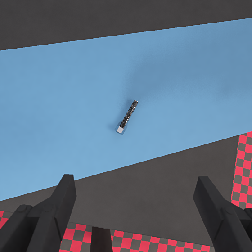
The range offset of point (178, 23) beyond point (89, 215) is 58 millimetres.
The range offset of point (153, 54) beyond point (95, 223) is 43 millimetres.
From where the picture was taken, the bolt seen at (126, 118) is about 245 millimetres away.
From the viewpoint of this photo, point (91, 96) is 250 millimetres away.
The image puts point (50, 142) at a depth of 233 millimetres.
